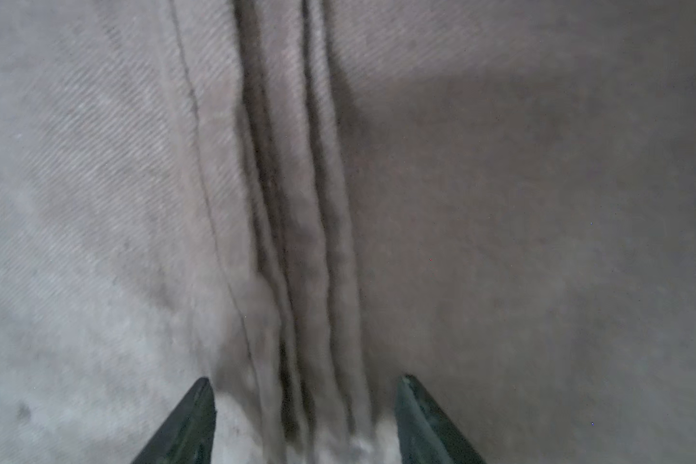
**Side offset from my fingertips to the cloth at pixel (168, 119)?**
Maybe 3.9 centimetres left.

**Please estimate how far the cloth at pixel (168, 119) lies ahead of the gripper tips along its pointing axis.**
I'd say 2.5 centimetres.

